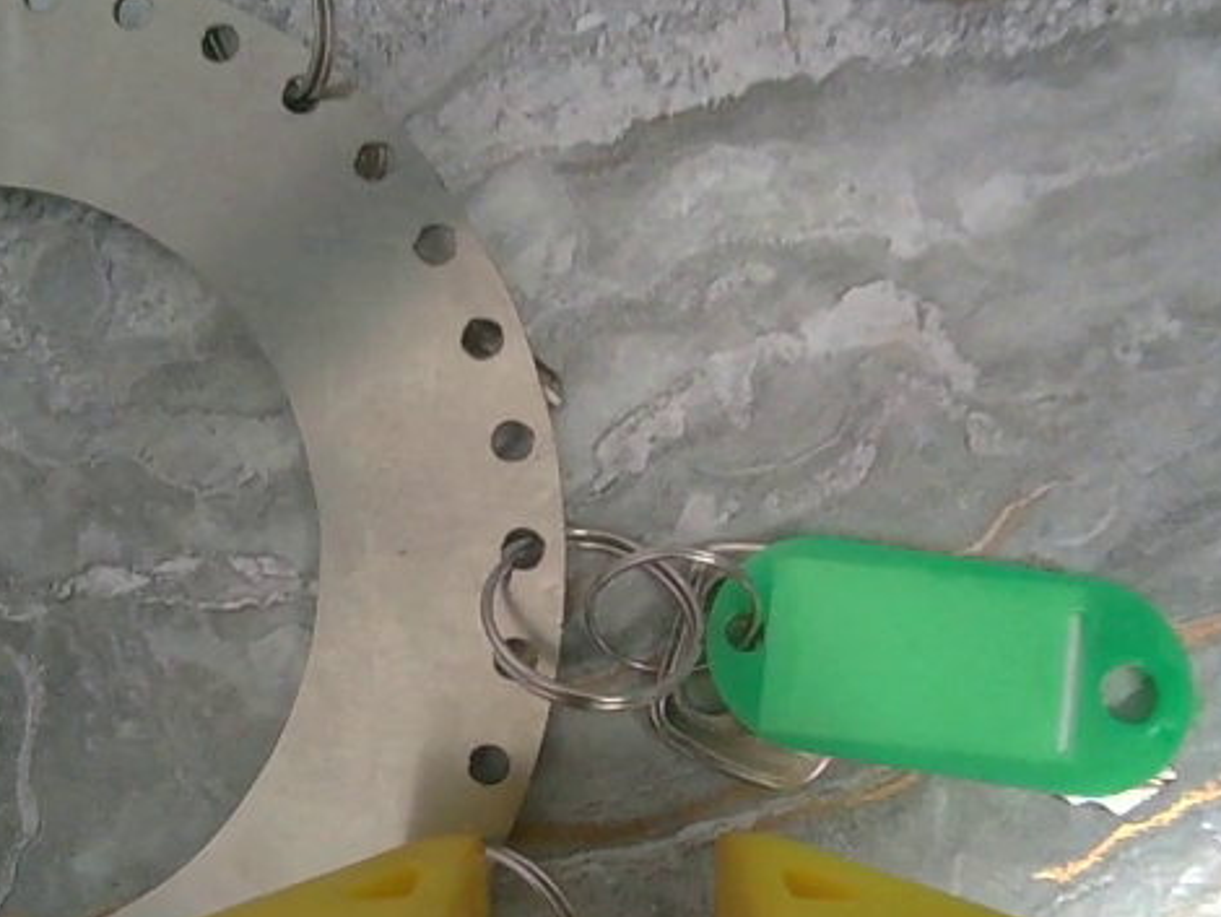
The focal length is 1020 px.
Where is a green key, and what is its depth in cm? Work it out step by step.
Position in the image: (933, 666)
Edge pixels: (706, 623), (1201, 707)
Apparent size = sqrt((1201 - 706)^2 + (707 - 623)^2) = 502 px
Physical size: about 5.1 cm
Distance from the camera = focal length * physical size / apparent size = 1020 * 5.1 / 502 = 10.4 cm
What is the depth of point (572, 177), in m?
0.116
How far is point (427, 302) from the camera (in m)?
0.115
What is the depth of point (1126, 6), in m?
0.111
